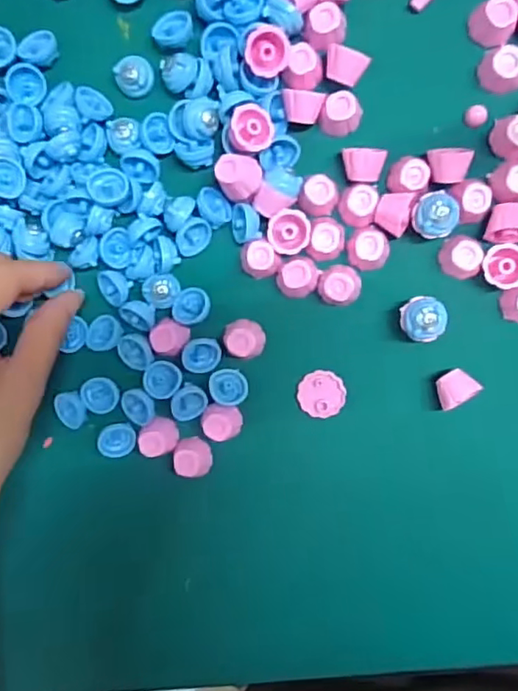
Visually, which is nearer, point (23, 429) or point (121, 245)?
point (23, 429)

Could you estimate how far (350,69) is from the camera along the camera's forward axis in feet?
0.87

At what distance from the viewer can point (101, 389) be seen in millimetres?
294

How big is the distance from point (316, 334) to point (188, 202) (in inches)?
3.61

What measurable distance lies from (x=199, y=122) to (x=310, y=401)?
145 mm

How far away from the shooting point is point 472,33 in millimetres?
271

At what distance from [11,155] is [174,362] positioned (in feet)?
0.42

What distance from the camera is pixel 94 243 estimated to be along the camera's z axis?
11.13 inches

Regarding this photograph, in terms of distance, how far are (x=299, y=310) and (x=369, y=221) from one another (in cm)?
5.5

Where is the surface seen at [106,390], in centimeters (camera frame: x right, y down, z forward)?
(-7.9, 2.3, 29.5)

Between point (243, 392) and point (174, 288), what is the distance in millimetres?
63

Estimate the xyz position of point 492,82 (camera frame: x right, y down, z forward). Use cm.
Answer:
(10.9, -12.3, 27.1)

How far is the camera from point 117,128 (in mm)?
280

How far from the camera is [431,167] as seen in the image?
0.877 feet

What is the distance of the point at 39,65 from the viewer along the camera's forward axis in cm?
28.1

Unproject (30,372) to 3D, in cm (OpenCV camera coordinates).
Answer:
(-10.0, 1.2, 24.9)

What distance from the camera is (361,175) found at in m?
0.27

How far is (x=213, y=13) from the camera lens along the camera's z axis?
10.63 inches

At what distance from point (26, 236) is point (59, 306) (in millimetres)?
44

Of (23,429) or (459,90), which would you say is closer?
(23,429)
